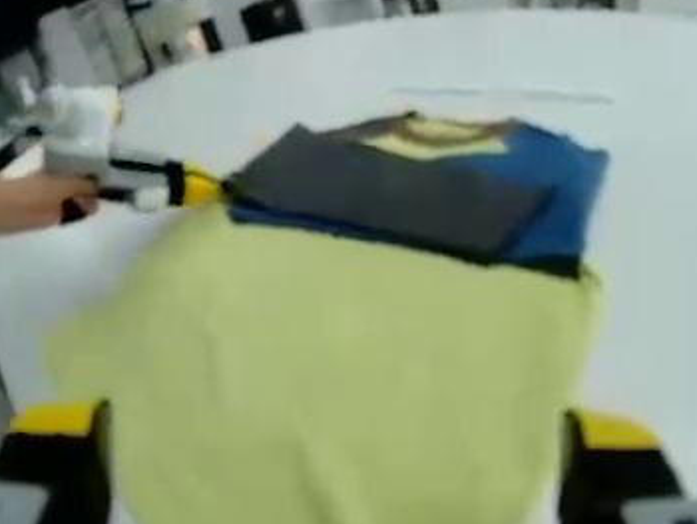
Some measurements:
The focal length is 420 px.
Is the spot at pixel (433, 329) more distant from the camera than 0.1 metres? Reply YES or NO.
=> YES
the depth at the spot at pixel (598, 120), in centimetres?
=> It's about 29.7 centimetres away.
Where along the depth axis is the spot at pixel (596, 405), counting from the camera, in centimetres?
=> 15.7 centimetres or so.
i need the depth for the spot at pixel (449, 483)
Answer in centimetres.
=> Around 15.7 centimetres.
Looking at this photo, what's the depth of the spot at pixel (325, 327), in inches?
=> It's about 9.4 inches away.
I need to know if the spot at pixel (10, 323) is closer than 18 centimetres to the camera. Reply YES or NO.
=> NO
